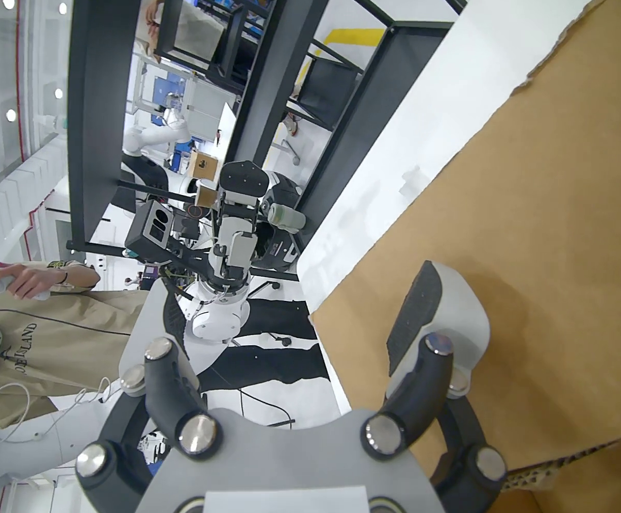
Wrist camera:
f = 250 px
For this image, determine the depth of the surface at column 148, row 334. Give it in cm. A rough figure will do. 9 centimetres
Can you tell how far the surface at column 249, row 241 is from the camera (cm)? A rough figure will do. 30 centimetres
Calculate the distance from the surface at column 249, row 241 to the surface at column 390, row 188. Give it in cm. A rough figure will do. 24 centimetres
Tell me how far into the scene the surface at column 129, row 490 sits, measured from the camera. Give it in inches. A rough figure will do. 2 inches
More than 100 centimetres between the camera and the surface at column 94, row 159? nope
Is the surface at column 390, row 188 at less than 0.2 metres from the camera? nope
